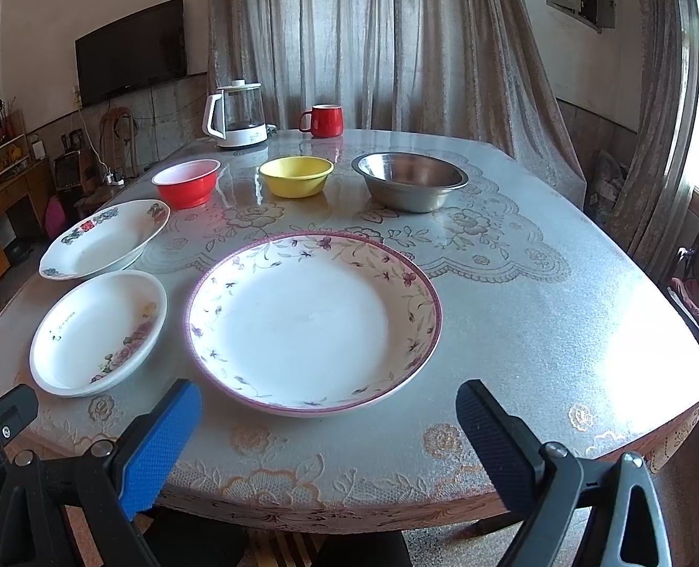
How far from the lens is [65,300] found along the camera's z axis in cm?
22.9

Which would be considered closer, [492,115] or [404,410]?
[404,410]

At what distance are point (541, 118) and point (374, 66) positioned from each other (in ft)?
3.639

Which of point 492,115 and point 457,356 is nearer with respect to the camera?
point 457,356

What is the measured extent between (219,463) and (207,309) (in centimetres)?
13.3

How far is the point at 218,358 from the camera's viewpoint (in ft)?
0.715

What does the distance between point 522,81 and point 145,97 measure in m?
2.518

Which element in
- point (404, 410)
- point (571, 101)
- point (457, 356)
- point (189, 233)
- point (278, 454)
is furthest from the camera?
point (571, 101)

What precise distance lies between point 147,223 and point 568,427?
519mm

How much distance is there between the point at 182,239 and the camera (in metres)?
0.373

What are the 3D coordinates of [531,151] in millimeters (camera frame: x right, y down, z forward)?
(1140, -815, 1626)

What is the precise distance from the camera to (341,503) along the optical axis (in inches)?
6.09

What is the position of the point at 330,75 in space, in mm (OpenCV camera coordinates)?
(-96, -1273, 1646)

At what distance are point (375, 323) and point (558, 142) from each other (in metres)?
2.160

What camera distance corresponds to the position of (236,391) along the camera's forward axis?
18.5 cm

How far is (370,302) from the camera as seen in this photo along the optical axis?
0.933ft

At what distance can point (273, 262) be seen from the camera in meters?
0.319

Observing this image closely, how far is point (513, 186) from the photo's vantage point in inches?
23.29

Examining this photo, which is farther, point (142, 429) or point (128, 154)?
point (128, 154)

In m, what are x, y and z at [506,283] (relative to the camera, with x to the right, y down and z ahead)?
(0.175, -0.001, 0.325)

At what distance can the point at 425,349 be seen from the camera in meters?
0.221

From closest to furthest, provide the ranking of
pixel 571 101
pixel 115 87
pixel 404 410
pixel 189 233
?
pixel 404 410 < pixel 189 233 < pixel 115 87 < pixel 571 101

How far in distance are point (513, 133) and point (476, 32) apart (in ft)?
2.173
